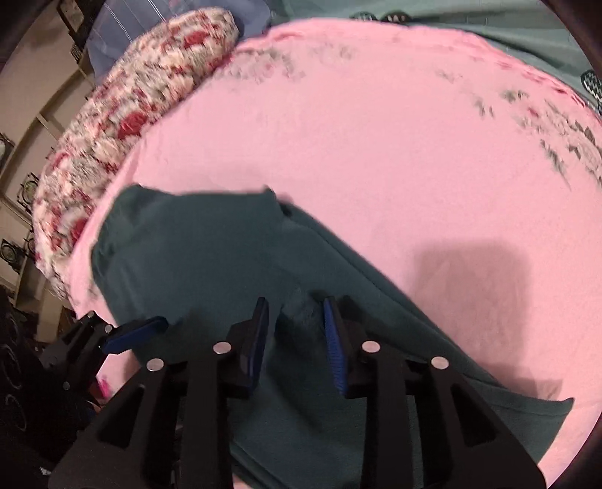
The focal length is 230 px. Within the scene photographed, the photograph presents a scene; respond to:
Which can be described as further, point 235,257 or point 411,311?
point 235,257

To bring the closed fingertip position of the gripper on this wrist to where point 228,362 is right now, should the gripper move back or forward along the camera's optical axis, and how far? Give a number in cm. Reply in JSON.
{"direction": "back", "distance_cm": 5.9}

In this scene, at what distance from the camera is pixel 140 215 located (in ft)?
0.718

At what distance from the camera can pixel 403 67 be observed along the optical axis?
8.97 inches

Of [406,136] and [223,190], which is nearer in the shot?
[406,136]

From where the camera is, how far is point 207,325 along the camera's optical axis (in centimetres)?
14.9

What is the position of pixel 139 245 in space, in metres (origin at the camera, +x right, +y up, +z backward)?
(-0.169, 0.000, -0.205)

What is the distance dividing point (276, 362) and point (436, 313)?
10.0cm

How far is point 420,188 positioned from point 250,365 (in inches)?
6.35

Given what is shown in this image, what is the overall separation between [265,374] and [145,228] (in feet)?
0.636

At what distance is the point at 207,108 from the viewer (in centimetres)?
33.4

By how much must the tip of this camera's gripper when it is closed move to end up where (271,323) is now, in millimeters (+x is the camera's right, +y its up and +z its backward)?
(-17, -11, -7)

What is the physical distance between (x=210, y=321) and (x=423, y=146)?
0.734ft

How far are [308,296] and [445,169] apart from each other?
0.147 m

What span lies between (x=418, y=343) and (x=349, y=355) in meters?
0.062

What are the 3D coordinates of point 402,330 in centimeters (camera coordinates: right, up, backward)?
(5.9, -4.8, -11.4)

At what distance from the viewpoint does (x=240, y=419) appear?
11.0cm

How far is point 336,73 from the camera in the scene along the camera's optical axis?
0.854 ft

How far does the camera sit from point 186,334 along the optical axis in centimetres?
15.1

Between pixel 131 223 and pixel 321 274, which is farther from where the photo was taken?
pixel 131 223

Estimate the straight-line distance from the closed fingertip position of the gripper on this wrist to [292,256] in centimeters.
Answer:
3.7

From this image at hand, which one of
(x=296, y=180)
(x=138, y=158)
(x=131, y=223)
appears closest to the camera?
(x=296, y=180)

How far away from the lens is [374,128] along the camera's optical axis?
0.195m

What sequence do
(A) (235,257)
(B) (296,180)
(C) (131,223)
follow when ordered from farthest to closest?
(C) (131,223)
(B) (296,180)
(A) (235,257)

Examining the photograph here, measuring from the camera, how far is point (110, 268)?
0.213 meters

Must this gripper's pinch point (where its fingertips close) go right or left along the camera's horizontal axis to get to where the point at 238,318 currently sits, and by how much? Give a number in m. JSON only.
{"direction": "left", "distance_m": 0.041}

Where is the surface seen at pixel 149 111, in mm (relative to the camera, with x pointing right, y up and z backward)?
(-324, 292, -365)
